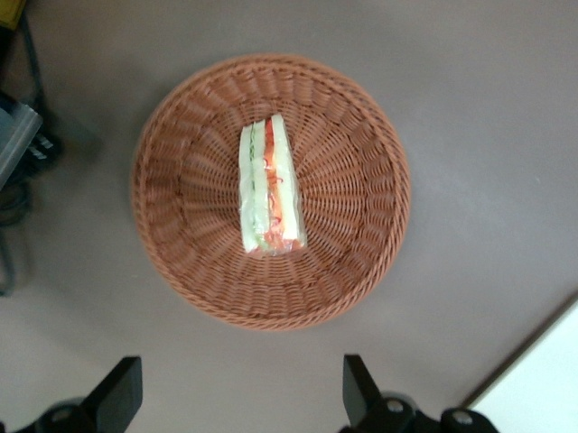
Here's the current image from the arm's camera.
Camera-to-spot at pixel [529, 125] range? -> 0.394 meters
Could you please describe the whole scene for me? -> A wrapped sandwich lies in a round, woven reddish-brown basket on a plain grey surface, seen from above. Two black gripper fingers reach in from the bottom edge. Some dark equipment and a cable are at the left, and the corner of a white panel shows at the lower right.
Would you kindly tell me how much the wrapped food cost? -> Sorry, the photo can't show its price.
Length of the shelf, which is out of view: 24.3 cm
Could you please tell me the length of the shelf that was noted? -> The shelf's noted length is 24.3 cm.
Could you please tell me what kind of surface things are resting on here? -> A plain, smooth grey surface
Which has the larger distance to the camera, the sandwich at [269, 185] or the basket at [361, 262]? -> The basket
